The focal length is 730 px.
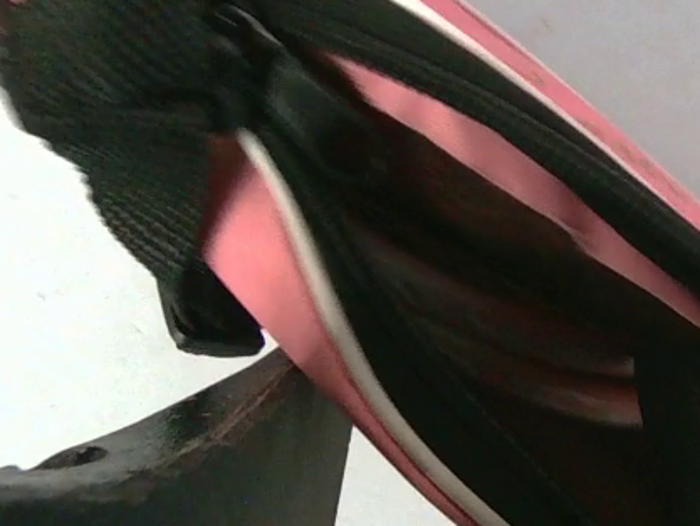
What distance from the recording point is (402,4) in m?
0.087

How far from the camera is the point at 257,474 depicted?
9.2 centimetres

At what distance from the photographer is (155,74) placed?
87 millimetres

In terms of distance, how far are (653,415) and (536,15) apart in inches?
9.35

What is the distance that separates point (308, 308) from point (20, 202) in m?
0.213

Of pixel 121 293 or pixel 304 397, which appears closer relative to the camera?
pixel 304 397

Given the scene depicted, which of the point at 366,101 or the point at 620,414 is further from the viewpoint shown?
the point at 620,414

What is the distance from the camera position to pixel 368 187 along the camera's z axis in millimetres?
100

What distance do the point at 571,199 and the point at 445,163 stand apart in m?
0.017

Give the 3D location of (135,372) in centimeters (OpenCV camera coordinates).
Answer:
(-7.2, 3.7, 27.1)

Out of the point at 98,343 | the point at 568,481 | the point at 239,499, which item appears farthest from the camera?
the point at 98,343

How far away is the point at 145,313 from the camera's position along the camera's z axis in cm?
27.6

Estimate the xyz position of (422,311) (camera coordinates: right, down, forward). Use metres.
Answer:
(0.011, 0.007, 0.106)

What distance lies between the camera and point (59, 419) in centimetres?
26.7

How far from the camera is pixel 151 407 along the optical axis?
26.9 cm

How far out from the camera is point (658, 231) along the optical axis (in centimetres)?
8.9

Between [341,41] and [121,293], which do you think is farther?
[121,293]

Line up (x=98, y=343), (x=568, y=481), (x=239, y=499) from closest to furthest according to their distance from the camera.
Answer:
(x=239, y=499) < (x=568, y=481) < (x=98, y=343)

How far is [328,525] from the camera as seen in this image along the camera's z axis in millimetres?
126

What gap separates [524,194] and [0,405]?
229 millimetres

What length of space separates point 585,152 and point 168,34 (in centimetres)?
5.1

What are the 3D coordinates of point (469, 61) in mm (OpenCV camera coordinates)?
(15, -25, 87)
